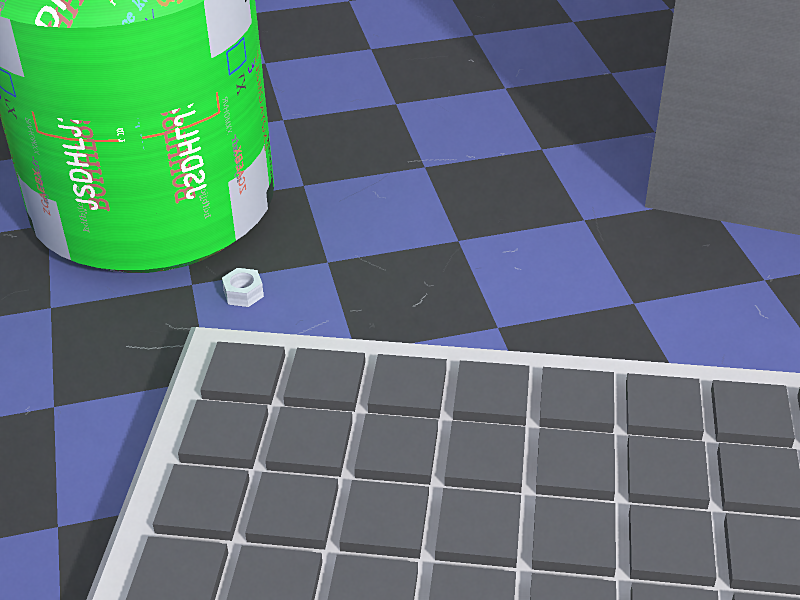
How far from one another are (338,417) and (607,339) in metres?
0.080

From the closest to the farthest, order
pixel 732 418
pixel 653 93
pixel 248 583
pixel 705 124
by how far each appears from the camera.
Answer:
pixel 248 583 → pixel 732 418 → pixel 705 124 → pixel 653 93

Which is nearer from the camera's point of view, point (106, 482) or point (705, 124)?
point (106, 482)

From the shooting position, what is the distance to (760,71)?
0.306 meters

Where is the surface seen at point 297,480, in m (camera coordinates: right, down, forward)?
(-0.021, 0.037, 0.246)

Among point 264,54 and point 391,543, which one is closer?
point 391,543

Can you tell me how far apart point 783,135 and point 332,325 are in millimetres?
130

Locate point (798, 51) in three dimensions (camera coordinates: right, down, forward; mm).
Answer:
(100, -63, 299)

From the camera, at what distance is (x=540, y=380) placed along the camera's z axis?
0.272 m

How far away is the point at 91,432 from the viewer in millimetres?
281

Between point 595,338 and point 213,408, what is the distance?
0.329 feet

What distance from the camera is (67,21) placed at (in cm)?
27.0

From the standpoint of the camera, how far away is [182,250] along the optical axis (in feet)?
1.035

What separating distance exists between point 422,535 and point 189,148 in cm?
11.9

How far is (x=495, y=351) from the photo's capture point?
279 mm

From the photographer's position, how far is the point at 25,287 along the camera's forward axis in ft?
1.053

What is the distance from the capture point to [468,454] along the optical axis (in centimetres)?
25.1
